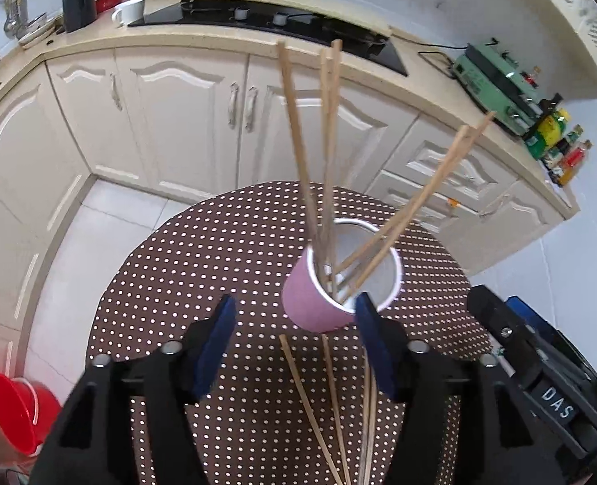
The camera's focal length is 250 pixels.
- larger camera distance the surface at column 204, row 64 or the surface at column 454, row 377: The surface at column 204, row 64
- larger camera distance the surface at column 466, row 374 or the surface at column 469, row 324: The surface at column 469, row 324
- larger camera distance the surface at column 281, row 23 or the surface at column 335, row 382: The surface at column 281, row 23
